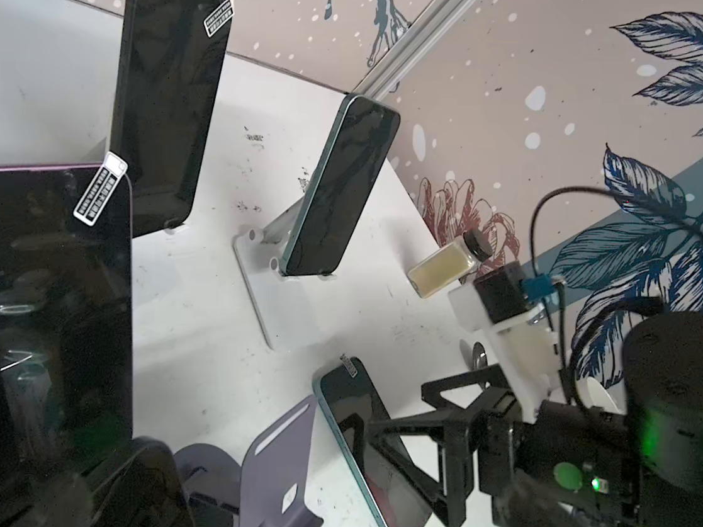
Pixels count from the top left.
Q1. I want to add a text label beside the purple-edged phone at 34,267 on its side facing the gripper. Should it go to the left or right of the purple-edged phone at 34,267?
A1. Right.

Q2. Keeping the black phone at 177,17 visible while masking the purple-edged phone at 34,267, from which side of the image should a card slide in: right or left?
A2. Left.

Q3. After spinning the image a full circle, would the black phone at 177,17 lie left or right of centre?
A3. Left.

